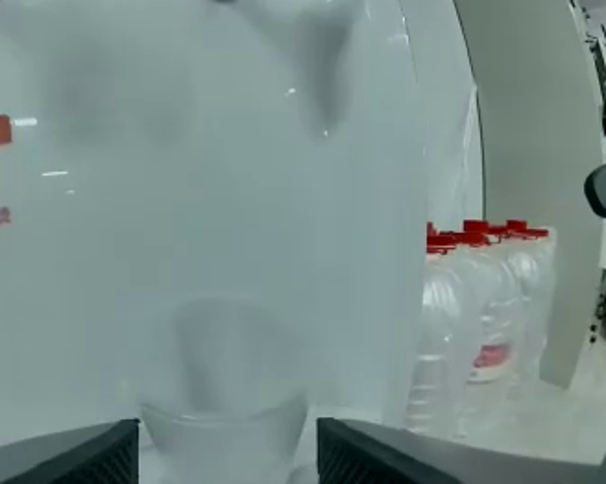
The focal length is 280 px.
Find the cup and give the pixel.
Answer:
(222, 442)

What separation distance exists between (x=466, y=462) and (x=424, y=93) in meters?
1.380

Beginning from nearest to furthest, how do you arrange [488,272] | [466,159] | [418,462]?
[418,462]
[488,272]
[466,159]

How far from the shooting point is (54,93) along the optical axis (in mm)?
77

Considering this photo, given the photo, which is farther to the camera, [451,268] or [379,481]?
[451,268]

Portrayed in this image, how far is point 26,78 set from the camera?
2.68 inches

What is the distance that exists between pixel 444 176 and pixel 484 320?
71.9 centimetres

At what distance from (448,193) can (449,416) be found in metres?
0.871

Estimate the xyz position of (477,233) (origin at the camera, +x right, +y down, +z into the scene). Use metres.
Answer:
(0.417, -0.029, 0.651)

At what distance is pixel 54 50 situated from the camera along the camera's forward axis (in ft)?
0.243

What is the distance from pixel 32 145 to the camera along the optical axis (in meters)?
0.073

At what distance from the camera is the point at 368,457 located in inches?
2.33

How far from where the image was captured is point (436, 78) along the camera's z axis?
1086 millimetres

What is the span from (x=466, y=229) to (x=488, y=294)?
177 millimetres

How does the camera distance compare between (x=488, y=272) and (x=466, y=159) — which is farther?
(x=466, y=159)

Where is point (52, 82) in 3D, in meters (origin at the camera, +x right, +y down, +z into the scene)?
(-0.092, -0.069, 0.076)

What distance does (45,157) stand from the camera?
0.077 metres

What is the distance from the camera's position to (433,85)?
3.634 ft
